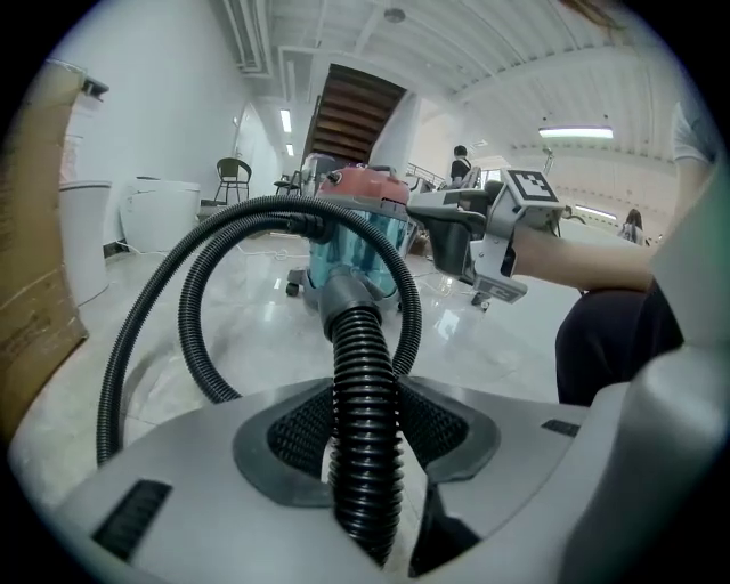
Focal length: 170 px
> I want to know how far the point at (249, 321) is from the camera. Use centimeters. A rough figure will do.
42 cm
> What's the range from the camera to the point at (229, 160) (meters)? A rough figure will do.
1.59 m
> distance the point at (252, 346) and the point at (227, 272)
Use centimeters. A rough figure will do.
55 cm
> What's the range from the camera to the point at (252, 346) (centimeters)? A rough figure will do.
34 cm
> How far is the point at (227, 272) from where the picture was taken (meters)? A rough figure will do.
0.67 m
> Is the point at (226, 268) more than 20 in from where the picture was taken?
yes
